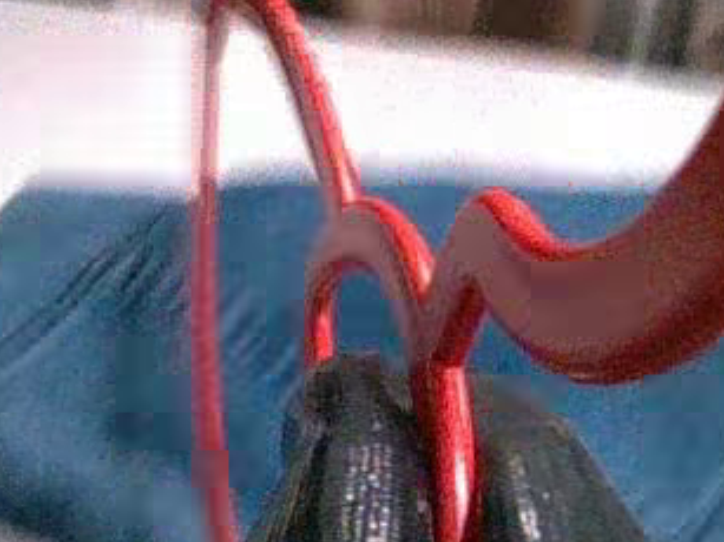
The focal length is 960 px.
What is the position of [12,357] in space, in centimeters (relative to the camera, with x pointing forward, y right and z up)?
(26.2, -9.6, -2.4)

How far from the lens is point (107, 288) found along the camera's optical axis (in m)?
0.283

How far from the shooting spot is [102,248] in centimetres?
29.5

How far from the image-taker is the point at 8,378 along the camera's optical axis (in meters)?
0.254

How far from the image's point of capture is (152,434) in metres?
0.252

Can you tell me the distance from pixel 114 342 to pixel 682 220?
0.235 m

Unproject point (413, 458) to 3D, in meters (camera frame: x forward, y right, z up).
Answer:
(0.073, 0.004, -0.014)

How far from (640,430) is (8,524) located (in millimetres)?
176

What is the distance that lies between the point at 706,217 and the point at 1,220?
0.354 meters

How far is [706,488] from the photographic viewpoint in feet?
0.806

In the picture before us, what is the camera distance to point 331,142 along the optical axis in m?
0.119

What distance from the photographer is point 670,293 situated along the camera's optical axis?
54mm

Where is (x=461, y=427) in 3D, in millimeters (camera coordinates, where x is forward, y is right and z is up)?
(74, 8, -12)

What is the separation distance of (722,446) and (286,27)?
184mm

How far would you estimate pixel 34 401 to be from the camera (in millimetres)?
248

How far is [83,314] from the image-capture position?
0.914 ft

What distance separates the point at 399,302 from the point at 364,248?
0.014 metres
